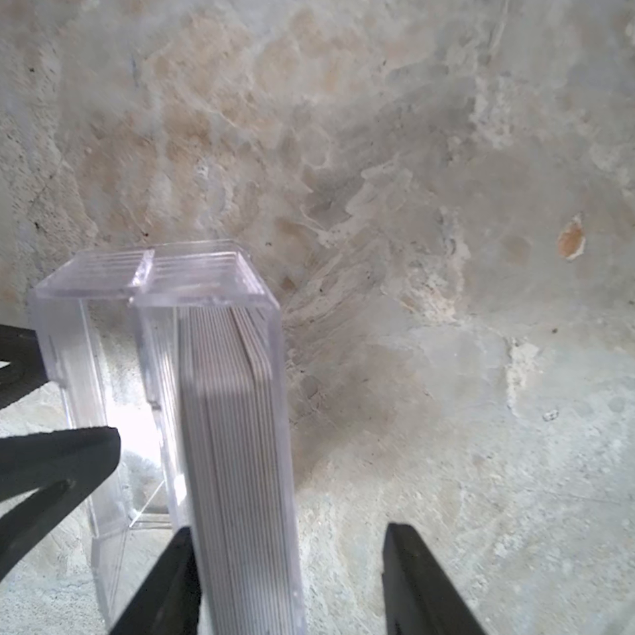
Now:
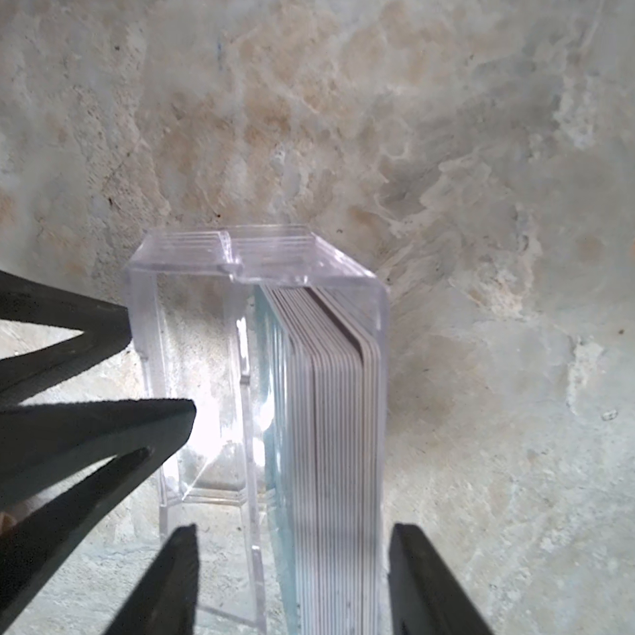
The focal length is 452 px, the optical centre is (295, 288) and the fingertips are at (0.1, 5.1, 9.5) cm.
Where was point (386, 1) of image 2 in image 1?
[295, 11]
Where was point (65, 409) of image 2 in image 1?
out of view
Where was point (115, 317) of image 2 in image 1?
[34, 346]
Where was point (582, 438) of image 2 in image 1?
[525, 440]
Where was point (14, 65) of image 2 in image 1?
out of view
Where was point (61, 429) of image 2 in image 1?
out of view
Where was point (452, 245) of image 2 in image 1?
[381, 252]
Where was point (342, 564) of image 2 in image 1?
[256, 591]
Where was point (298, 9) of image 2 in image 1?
[209, 22]
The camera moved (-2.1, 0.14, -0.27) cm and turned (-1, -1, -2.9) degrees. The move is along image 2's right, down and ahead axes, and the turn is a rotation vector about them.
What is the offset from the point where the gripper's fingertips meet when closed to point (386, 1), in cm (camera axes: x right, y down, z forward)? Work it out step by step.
Match in image 1: (295, 11)
Lens distortion: small
Without the rotation = (295, 11) rotated by (1, 1, 2.9) degrees = (317, 0)
Disparity in x = 317 - 386 = -69 px
Pixels from centre = 317 - 295 = 22 px
Depth = (focal length * move right - pixels from centre * move ahead) / disparity = (452 * (-2.1) - 22 * (-0.27)) / (-69) = (-949.2 - (-5.94)) / (-69) = -943.26 / (-69) = 13.7 cm
Right of the camera: about 2.8 cm
Down from the camera: about -8.1 cm
Offset = (right, down, depth) - fingertips = (2.8, -8.1, 13.7) - (0.1, 5.1, 9.5) = (2.7, -13.2, 4.2) cm
Between the fingers? no
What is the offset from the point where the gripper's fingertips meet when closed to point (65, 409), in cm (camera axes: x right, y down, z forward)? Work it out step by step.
Match in image 1: out of view, so can't triangulate
Estimated depth: about 10.9 cm
Right of the camera: about -5.5 cm
Down from the camera: about 2.7 cm
Offset = (right, down, depth) - fingertips = (-5.5, 2.7, 10.9) - (0.1, 5.1, 9.5) = (-5.6, -2.4, 1.4) cm
Between the fingers? no
